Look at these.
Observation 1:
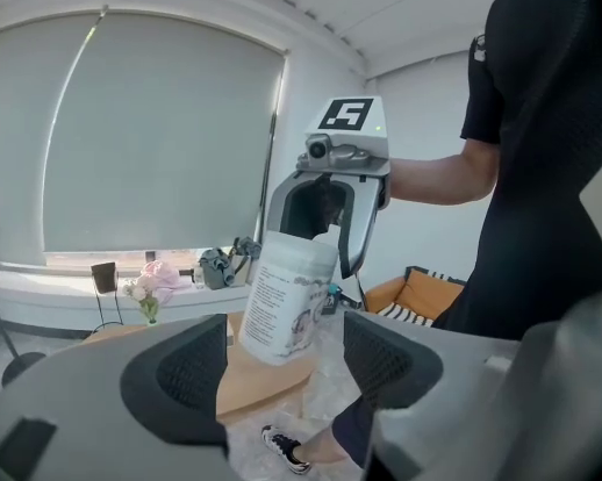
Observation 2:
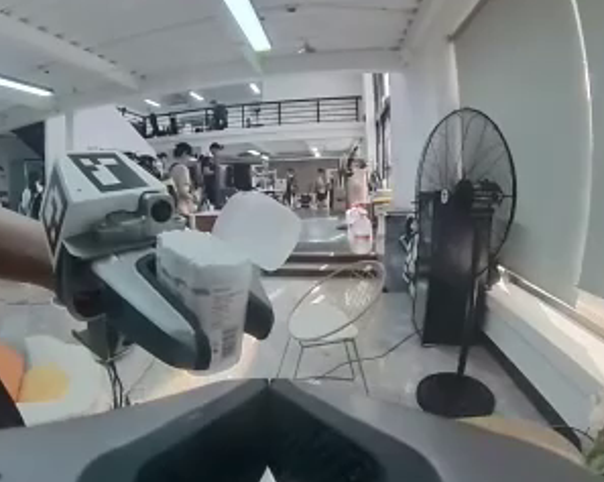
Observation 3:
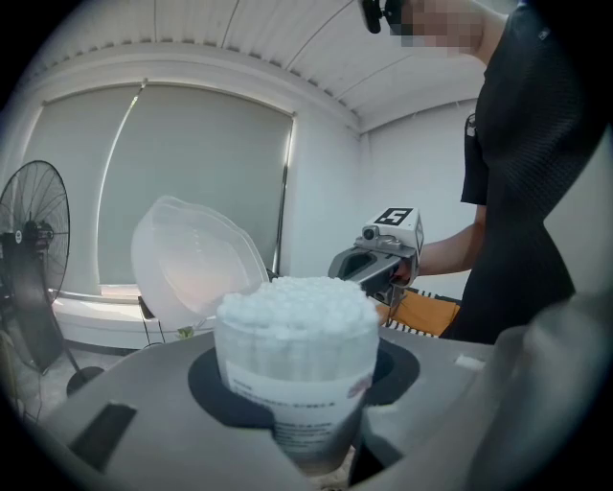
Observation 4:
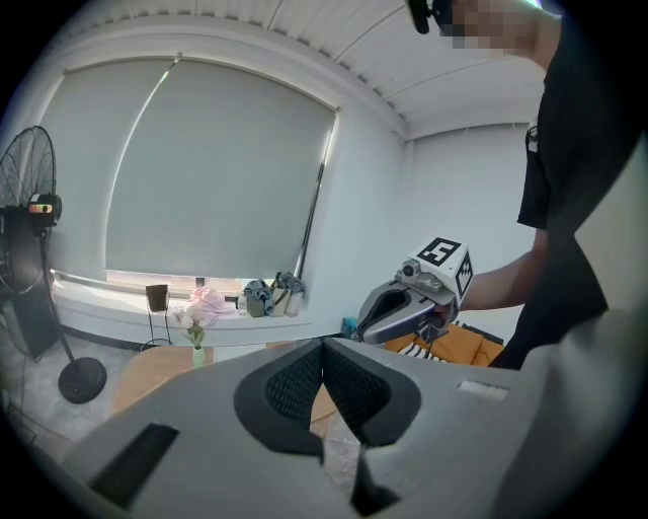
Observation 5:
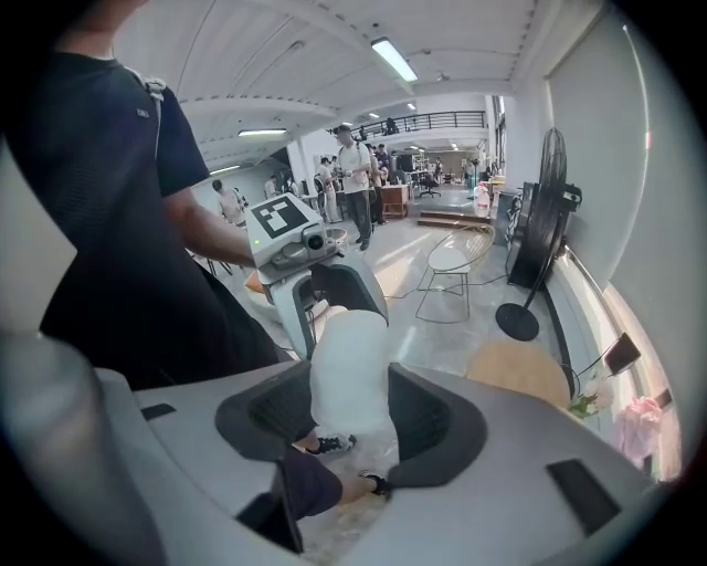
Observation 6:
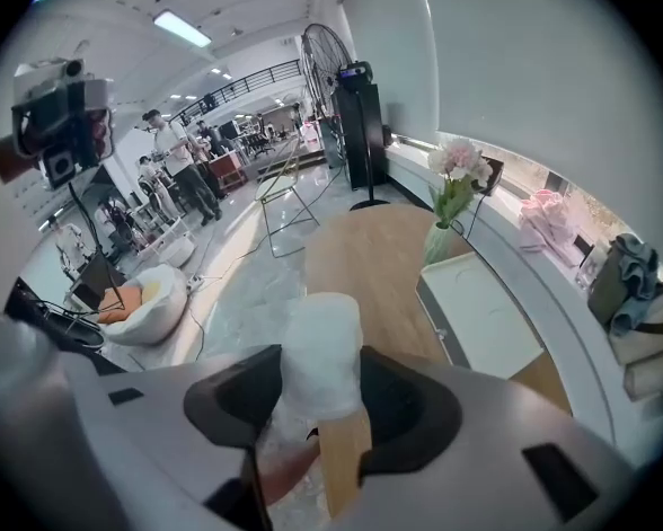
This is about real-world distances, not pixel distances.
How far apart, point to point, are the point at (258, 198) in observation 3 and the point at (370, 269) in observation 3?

Approximately 1.45 m.

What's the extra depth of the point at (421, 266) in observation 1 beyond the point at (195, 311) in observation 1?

Depth difference is 0.31 m.

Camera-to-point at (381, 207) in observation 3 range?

Depth: 1.73 m.

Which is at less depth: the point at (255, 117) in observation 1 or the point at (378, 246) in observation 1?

I'd say the point at (255, 117) in observation 1.

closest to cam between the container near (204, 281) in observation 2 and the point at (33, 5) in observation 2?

It looks like the container near (204, 281) in observation 2 is nearer.

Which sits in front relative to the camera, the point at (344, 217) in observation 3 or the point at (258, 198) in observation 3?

The point at (258, 198) in observation 3 is closer to the camera.

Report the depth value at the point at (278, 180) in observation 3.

Roughly 1.50 m from the viewpoint.

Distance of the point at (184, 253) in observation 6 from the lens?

It's 1.57 m away.

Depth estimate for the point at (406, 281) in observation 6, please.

That's 0.42 m.

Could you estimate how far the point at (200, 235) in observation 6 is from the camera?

It's 2.09 m away.

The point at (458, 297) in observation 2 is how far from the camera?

The point at (458, 297) in observation 2 sits about 1.97 m away.

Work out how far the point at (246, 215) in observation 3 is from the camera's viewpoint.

Around 1.36 m.

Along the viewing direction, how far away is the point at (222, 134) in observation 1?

About 1.18 m from the camera.

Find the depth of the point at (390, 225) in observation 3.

It's 0.21 m away.

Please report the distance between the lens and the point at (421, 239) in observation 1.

Close to 1.47 m.

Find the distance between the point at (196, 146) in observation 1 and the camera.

Roughly 1.10 m.

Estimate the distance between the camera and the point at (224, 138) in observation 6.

Roughly 3.24 m.

